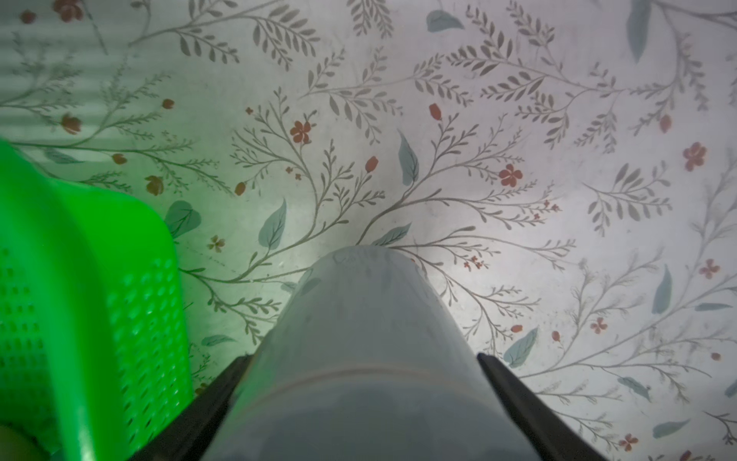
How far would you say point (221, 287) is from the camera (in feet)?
0.570

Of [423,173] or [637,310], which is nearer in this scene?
[423,173]

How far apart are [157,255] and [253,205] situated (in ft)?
0.183

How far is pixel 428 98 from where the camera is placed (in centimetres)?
16.3

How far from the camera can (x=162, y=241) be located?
14.7 cm

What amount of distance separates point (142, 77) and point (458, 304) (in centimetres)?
24.4

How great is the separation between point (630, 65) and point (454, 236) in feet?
0.497

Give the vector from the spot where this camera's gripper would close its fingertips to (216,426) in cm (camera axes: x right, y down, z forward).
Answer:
(-3.4, -0.9, -3.8)

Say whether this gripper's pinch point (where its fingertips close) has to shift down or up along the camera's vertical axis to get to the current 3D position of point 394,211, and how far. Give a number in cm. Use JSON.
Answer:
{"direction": "up", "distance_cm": 5.9}

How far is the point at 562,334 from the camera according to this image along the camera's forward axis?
0.192 metres

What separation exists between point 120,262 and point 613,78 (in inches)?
11.43

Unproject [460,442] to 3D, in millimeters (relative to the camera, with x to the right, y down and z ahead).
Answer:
(18, 38, 48)

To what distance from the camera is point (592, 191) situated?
17.7 centimetres

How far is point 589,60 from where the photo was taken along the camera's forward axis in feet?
0.540

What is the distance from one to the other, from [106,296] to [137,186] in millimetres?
91

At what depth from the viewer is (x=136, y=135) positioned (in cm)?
15.7

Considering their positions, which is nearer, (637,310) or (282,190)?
(282,190)

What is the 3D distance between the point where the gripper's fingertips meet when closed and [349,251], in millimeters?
83

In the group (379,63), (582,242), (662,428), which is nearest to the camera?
(379,63)

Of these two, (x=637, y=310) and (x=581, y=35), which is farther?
(x=637, y=310)

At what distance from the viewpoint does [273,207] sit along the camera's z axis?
16.8 cm

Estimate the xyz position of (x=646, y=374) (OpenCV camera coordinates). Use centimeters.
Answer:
(22.0, 10.8, 20.1)

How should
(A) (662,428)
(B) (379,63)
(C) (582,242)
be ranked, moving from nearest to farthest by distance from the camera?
(B) (379,63)
(C) (582,242)
(A) (662,428)

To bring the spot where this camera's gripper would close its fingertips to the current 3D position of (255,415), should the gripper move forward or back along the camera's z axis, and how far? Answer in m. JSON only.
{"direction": "back", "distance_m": 0.041}

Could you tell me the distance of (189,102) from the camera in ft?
0.513

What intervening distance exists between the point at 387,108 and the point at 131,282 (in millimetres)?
157

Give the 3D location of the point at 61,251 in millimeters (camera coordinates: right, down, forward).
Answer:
(-92, 7, 77)
